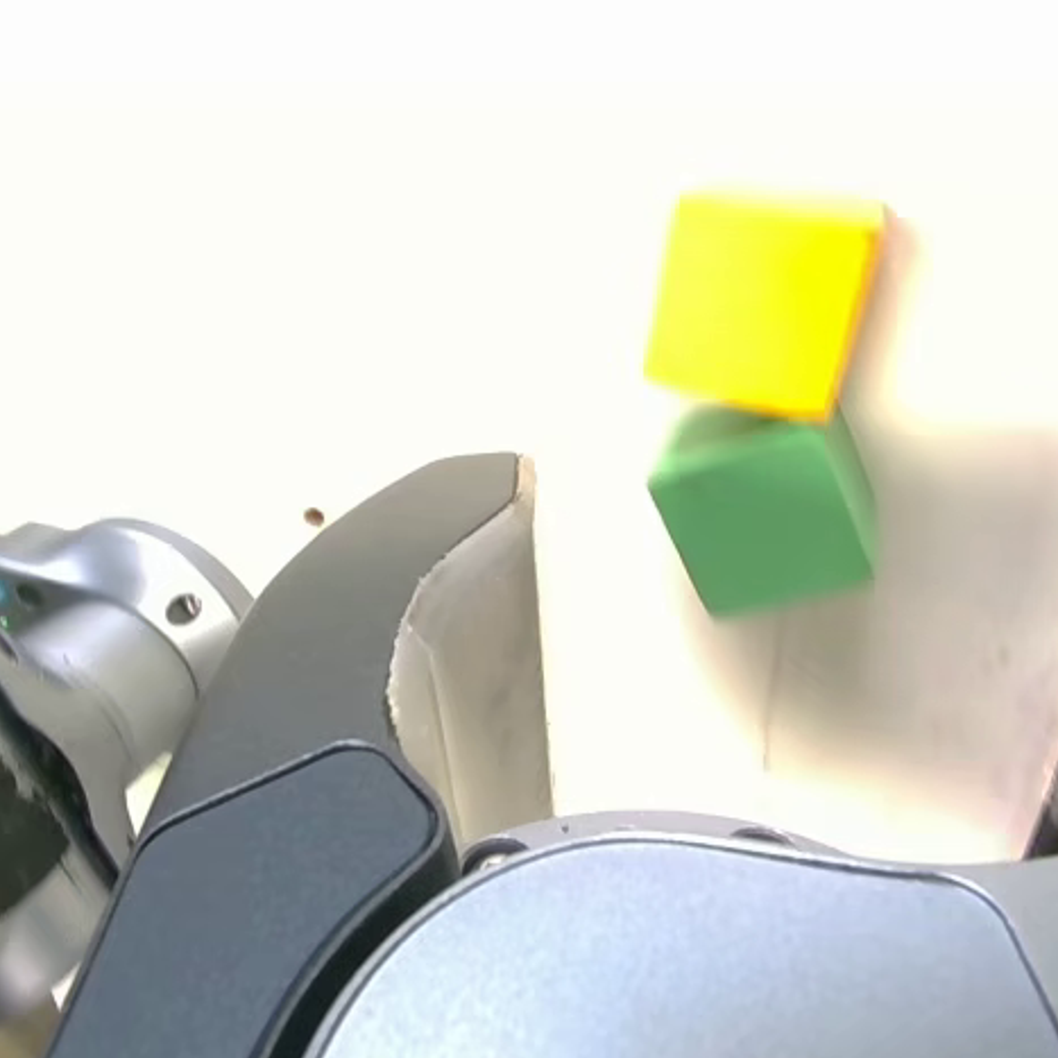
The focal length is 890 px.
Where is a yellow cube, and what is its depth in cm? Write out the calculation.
Position in the image: (769, 277)
Edges: (743, 405), (781, 201)
Apparent size = √((781 − 743)² + (405 − 201)²) = 208 px
Actual size ≈ 4.1 cm
Distance from the camera = focal length × actual size ÷ apparent size = 890 × 4.1 ÷ 208 = 17.5 cm
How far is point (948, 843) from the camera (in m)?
0.27
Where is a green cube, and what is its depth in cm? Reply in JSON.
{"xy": [764, 499], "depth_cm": 19.7}
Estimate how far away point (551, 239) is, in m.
0.22
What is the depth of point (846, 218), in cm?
17.0
